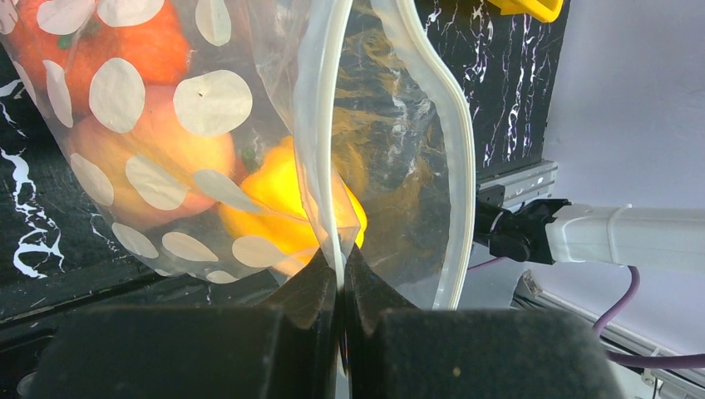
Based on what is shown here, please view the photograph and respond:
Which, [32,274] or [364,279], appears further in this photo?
[32,274]

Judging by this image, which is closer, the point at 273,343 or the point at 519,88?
the point at 273,343

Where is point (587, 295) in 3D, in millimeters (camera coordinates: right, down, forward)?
(490, 188, 722)

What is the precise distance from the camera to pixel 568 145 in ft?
2.26

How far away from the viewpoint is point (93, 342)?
0.03 meters

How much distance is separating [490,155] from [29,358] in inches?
22.94

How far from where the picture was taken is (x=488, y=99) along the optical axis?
51.8cm

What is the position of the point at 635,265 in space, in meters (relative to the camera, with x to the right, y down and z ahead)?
(0.305, 0.066, 0.374)

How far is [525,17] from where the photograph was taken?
51.5 cm

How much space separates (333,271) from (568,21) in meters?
0.75

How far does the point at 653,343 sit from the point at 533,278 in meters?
0.23

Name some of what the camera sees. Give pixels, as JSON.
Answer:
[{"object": "zip-top bag", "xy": [208, 100]}]

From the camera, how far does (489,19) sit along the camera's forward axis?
1.532 feet

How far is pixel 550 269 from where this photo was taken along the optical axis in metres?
0.77

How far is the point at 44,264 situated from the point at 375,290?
276 mm

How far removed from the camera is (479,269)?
64.9 cm

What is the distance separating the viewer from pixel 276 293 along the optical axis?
87 mm

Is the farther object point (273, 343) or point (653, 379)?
point (653, 379)
